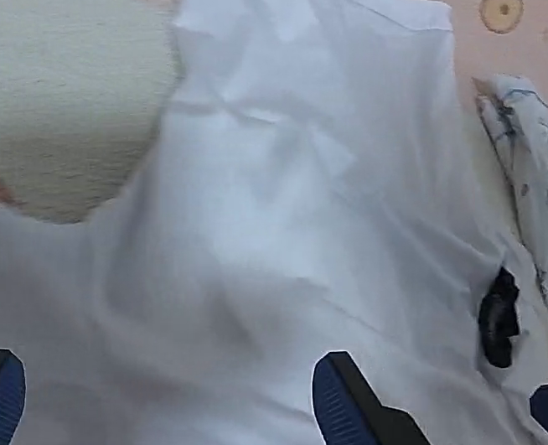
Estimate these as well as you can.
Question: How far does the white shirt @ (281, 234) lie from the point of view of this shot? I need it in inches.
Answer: The camera is 9 in from the white shirt @ (281, 234).

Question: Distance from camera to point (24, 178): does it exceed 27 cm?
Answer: no

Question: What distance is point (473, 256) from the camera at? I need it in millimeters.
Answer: 314 mm from the camera.

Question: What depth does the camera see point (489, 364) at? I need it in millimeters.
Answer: I'd estimate 291 mm.

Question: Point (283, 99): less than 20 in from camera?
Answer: yes

